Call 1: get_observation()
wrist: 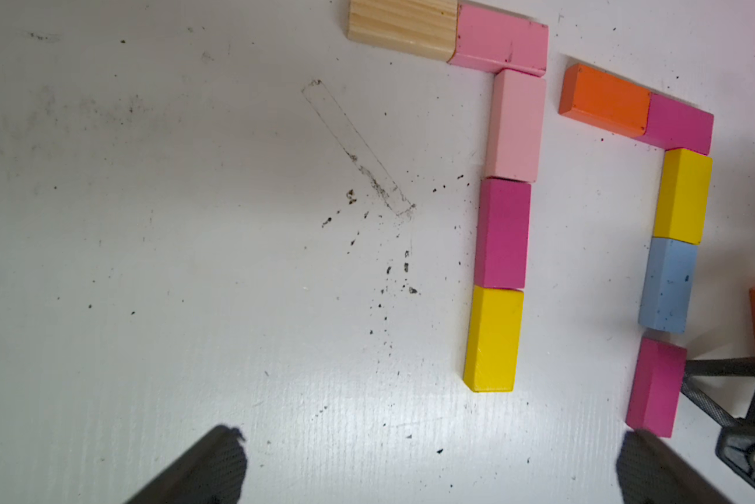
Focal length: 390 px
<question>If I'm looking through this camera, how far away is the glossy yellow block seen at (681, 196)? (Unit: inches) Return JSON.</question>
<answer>{"result_in": 10.8}</answer>
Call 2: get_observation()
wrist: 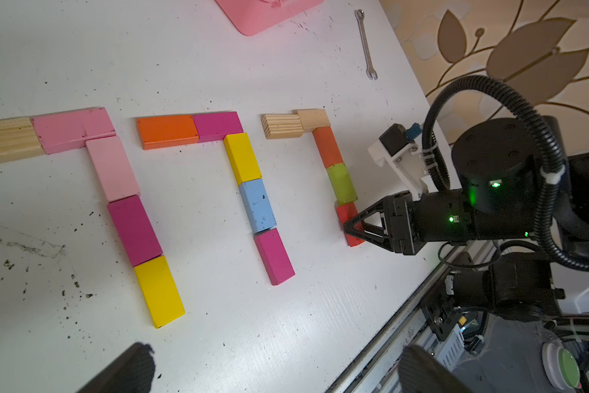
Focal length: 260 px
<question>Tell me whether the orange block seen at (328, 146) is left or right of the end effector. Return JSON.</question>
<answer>{"result": "right"}</answer>
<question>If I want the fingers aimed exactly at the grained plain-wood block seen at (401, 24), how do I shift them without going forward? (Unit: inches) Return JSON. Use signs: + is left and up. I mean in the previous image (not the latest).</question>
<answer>{"left_in": 0.7, "up_in": 3.3}</answer>
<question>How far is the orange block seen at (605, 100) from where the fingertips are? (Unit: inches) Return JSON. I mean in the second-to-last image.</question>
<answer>{"result_in": 9.2}</answer>
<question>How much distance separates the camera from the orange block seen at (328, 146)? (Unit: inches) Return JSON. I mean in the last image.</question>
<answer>{"result_in": 16.1}</answer>
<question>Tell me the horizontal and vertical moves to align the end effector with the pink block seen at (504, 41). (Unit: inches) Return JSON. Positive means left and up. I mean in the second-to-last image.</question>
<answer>{"left_in": -1.7, "up_in": 2.9}</answer>
